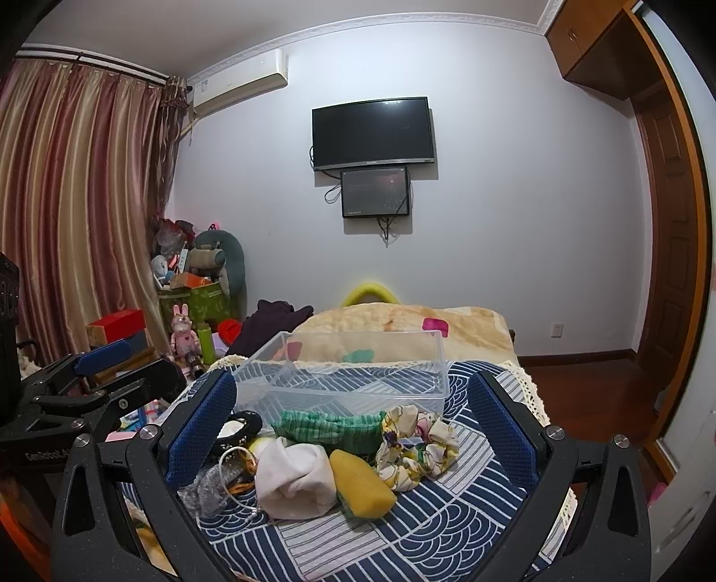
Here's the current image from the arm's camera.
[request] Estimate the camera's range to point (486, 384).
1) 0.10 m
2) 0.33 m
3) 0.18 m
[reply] 1
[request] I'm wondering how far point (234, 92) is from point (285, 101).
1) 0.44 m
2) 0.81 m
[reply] 1
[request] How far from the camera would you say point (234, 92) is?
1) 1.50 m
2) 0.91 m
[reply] 1
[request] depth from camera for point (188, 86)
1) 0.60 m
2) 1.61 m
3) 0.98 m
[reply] 2
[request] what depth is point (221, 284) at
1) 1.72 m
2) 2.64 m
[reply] 1
